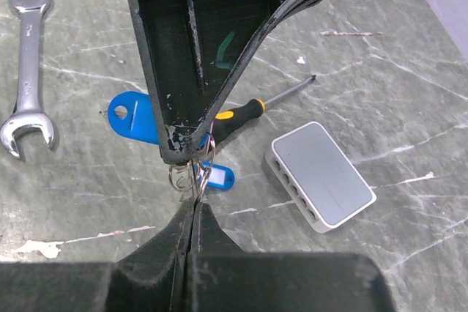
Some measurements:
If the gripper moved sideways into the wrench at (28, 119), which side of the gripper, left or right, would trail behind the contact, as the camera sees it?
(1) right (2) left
(1)
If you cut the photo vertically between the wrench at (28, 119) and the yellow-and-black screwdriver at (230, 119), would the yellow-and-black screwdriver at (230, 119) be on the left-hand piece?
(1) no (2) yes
(1)
